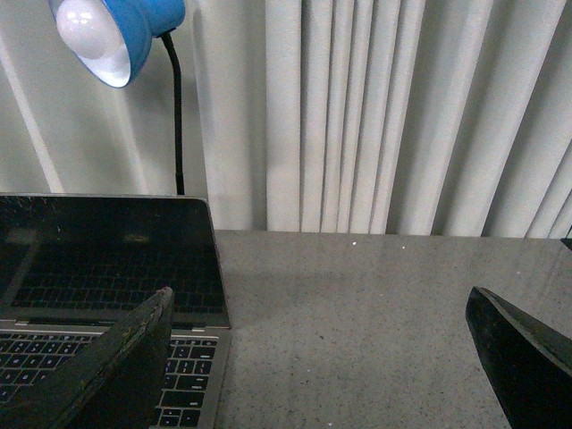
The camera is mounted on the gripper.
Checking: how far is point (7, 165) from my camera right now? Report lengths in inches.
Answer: 24.0 inches.
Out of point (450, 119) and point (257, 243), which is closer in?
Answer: Point (450, 119).
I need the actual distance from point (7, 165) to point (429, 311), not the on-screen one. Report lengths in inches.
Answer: 28.4 inches.
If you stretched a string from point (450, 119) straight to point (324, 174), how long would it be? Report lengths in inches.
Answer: 7.9 inches.
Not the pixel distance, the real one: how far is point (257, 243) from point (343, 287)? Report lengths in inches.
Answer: 6.8 inches.
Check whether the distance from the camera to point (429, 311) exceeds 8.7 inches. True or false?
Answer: True.
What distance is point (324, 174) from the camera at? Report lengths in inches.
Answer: 22.8 inches.
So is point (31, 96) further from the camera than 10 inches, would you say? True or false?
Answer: True.
